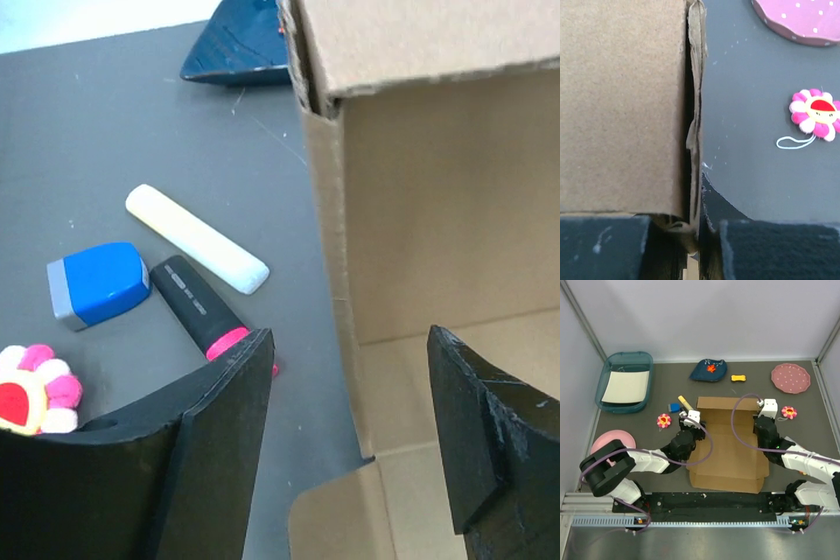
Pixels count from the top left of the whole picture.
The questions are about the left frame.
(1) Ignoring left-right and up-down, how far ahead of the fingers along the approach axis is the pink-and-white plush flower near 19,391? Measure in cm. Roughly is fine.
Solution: 2 cm
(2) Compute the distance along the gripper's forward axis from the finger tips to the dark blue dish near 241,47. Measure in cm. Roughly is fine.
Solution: 34 cm
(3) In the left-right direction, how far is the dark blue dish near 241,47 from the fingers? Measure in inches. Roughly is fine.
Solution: left: 4 in
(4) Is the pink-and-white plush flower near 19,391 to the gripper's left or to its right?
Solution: left
